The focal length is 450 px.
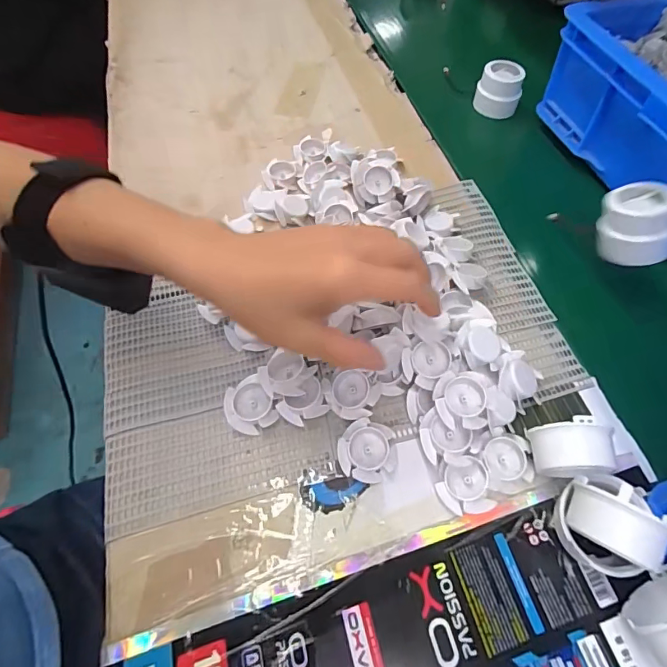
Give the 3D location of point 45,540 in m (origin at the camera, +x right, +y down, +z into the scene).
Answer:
(-0.255, 0.180, 0.446)

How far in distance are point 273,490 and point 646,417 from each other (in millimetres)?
429

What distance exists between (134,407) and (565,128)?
20.18 inches

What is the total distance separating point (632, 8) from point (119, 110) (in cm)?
58.6

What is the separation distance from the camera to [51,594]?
0.421m

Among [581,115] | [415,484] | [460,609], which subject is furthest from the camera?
[581,115]

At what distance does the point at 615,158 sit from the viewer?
427 millimetres

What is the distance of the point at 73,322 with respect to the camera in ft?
3.917

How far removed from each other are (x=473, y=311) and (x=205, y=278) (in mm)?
203

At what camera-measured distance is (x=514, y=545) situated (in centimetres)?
29.6

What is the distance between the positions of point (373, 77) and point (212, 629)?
58.8cm

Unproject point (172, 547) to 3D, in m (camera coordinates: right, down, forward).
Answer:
(-0.097, 0.129, 0.302)

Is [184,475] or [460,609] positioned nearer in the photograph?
[460,609]

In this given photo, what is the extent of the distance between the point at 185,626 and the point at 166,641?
11 mm

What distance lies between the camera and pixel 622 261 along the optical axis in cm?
35.0

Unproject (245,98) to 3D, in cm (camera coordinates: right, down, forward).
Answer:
(-10.6, -28.6, 52.1)

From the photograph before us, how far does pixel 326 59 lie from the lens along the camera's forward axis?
0.577 m

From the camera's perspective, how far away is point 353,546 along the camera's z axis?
30.0cm

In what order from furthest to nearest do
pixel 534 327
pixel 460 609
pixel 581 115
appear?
1. pixel 581 115
2. pixel 534 327
3. pixel 460 609

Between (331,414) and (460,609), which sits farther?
(331,414)

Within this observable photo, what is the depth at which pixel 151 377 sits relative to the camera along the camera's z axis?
35.5 cm

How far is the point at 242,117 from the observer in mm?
515

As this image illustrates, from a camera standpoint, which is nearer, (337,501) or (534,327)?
(337,501)
